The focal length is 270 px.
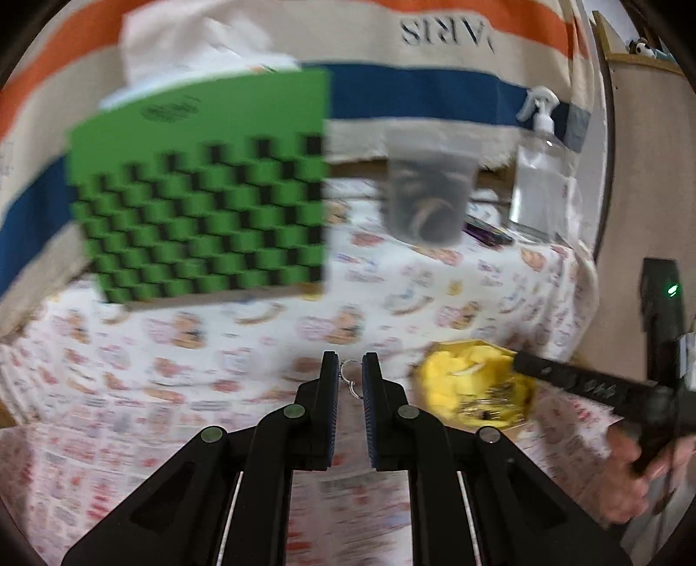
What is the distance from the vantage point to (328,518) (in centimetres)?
14.4

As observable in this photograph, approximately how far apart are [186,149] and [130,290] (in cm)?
10.3

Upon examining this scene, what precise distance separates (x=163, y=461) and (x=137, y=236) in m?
0.19

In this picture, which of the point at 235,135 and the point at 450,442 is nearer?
the point at 450,442

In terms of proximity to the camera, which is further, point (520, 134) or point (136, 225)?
point (520, 134)

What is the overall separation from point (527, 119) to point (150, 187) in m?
0.41

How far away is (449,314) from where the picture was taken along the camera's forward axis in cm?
25.4

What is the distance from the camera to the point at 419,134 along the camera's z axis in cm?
18.1

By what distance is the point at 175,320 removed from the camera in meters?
0.18

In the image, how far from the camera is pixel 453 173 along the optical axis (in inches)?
7.79

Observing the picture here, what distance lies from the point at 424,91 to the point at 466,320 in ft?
0.84

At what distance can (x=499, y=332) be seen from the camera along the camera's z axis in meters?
0.28

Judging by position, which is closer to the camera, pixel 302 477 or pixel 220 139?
pixel 220 139

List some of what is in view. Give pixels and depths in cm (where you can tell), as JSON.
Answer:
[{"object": "printed cloth", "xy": [182, 392], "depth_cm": 22.0}, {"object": "clear spray bottle", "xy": [539, 169]}, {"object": "yellow box", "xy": [474, 382], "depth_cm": 24.0}]

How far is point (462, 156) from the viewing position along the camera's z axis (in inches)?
7.31

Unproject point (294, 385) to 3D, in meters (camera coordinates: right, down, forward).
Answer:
(-0.051, 0.094, 0.250)

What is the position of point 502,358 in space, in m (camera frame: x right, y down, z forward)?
(0.165, 0.071, 0.241)

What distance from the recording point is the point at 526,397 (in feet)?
0.67
